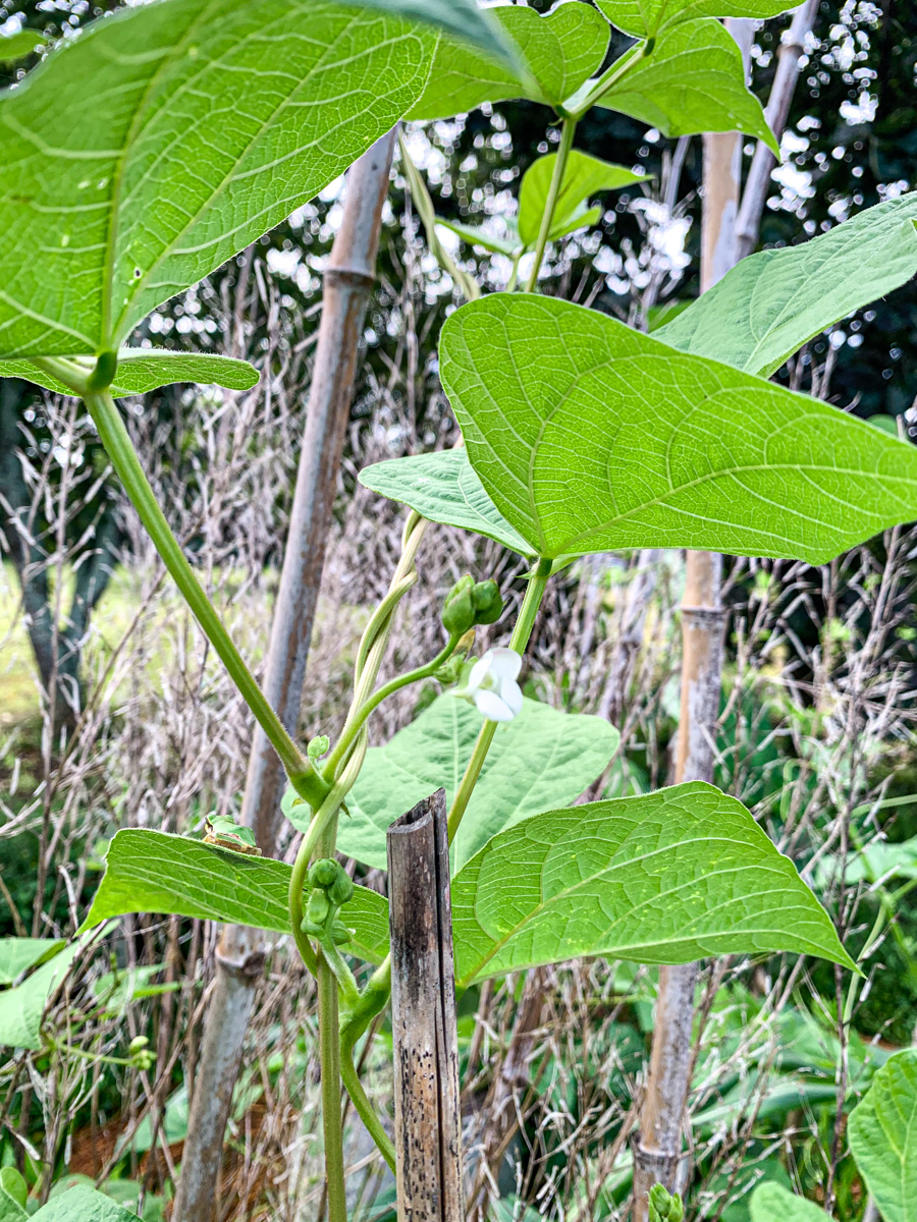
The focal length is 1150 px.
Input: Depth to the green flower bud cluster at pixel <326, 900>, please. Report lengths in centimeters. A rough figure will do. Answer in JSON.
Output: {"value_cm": 31}
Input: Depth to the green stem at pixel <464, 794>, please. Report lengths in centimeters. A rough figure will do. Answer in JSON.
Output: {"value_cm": 35}
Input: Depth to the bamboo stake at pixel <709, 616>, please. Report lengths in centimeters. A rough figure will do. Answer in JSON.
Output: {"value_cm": 66}
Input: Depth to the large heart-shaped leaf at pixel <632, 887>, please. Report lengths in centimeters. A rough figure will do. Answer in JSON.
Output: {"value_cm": 34}
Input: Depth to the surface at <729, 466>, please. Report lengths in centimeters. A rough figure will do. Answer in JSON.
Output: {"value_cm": 28}
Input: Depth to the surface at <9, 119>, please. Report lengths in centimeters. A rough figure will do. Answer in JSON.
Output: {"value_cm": 22}
